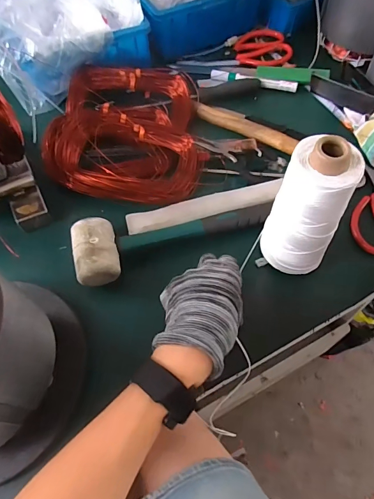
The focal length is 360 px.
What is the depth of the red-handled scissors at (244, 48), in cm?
62.2
